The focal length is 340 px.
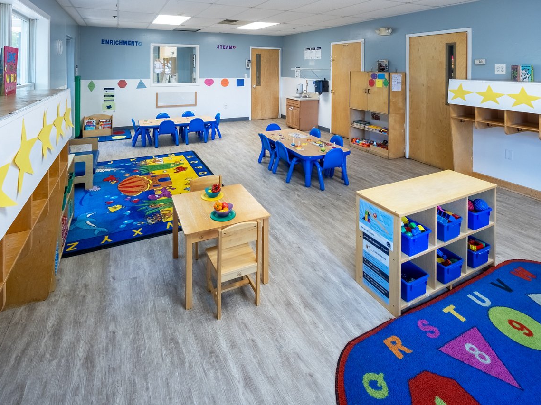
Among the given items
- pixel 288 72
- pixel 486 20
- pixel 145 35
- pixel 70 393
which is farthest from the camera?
pixel 288 72

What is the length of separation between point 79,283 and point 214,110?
8.40 m

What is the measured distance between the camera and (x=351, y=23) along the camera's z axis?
7.64 metres

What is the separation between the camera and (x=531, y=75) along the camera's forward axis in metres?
4.55

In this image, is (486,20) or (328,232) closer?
(328,232)

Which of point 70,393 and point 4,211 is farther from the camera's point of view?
point 70,393

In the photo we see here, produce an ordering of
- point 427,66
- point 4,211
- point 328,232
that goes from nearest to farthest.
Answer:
1. point 4,211
2. point 328,232
3. point 427,66

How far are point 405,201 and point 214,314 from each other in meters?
1.62

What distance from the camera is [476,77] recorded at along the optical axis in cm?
530

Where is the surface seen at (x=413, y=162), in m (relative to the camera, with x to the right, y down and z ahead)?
(2.70, -0.75, 6.57)

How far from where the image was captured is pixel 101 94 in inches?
350

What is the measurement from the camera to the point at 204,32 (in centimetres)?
967

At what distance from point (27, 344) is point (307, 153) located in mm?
3984

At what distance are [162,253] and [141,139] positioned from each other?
5633mm

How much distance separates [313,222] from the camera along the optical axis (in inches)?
160

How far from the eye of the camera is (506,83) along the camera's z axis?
4384mm

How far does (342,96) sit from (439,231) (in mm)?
6361

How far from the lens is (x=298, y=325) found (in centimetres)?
244

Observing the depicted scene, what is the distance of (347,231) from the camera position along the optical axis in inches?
151

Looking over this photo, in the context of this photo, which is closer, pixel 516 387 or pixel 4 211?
pixel 4 211

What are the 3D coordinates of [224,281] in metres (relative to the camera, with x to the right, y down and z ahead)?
(-0.37, 0.64, 2.75)

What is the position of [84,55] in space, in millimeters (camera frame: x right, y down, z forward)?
(-4692, -3724, 8524)

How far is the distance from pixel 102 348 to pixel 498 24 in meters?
6.12
